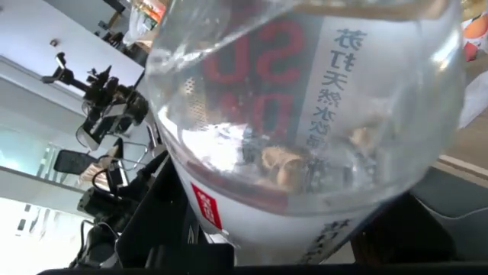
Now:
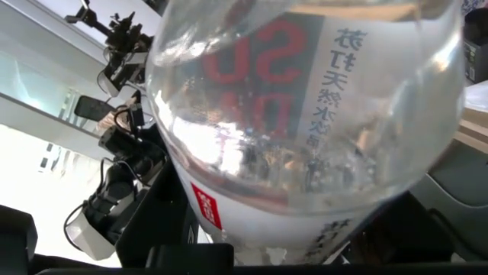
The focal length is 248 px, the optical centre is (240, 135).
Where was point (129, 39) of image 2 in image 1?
[106, 93]
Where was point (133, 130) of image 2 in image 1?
[112, 189]
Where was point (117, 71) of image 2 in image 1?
[95, 125]
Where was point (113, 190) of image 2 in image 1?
[94, 253]
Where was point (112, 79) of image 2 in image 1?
[91, 133]
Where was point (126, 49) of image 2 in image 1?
[104, 103]
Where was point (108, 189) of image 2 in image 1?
[89, 252]
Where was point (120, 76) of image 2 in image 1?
[100, 129]
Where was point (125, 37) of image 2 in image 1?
[102, 92]
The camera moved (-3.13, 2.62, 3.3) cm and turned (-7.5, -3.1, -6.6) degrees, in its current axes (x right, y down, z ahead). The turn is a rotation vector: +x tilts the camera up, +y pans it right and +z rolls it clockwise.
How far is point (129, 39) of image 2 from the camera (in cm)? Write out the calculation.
In image 1: (106, 93)
Lens distortion: small
With the camera's turn undone = (106, 93) rotated by (7.5, 3.1, 6.6) degrees = (126, 46)
Parallax in y = 46 - 39 = 7 px, too small to triangulate
Depth by eye: about 150.2 cm
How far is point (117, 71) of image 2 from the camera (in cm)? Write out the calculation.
In image 1: (95, 125)
Lens distortion: small
With the camera's turn undone = (95, 125) rotated by (7.5, 3.1, 6.6) degrees = (114, 77)
Parallax in y = 77 - 71 = 6 px, too small to triangulate
Depth by eye: about 142.9 cm
